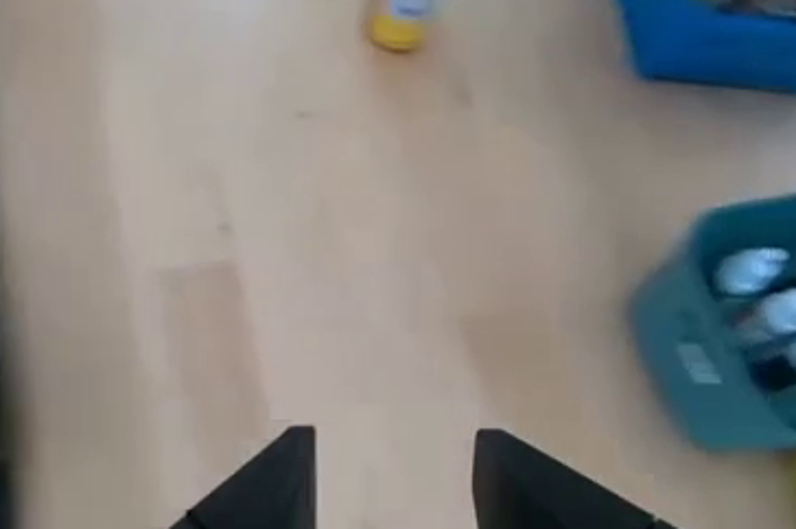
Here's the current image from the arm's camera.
Prompt: Turn this picture through a full turn: is the blue basket @ (696, 44) then on the left or right of it?
Response: Right

Prompt: If you stood in front of the camera, facing it, which way, left or right, would you turn your head to look straight at the blue basket @ (696, 44)?
Response: Left

